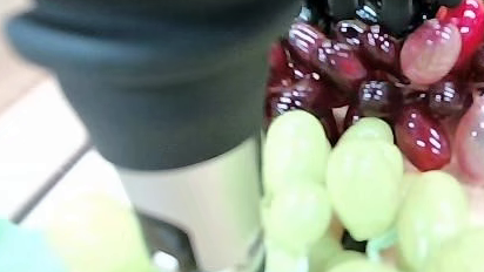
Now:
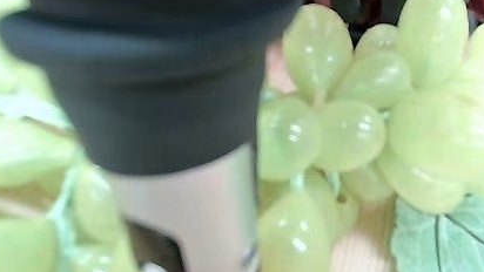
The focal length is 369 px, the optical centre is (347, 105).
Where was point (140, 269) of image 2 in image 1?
on the gripper
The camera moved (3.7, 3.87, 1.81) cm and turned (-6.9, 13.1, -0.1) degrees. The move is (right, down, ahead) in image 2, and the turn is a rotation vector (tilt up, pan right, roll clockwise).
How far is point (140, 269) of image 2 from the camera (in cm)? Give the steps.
Match in image 1: it moves with the camera, so can't triangulate
Depth: about 6.9 cm
